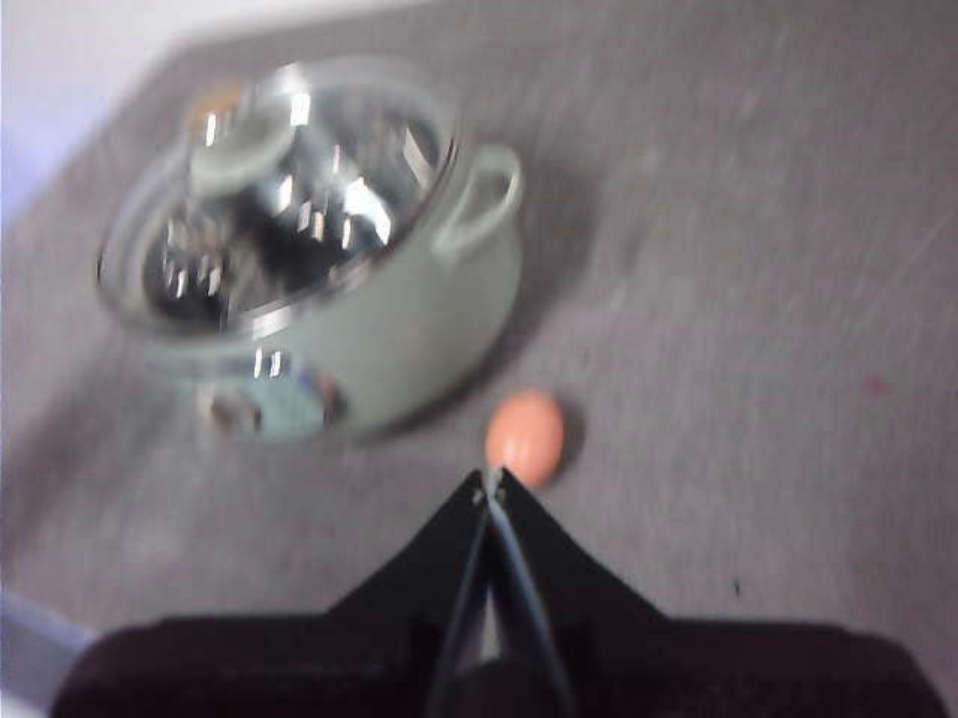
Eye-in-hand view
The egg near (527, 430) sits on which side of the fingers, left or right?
Right
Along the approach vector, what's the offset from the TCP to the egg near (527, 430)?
~21.6 cm
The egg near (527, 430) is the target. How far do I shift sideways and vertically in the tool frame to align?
2.1 cm right, then 10.0 cm down
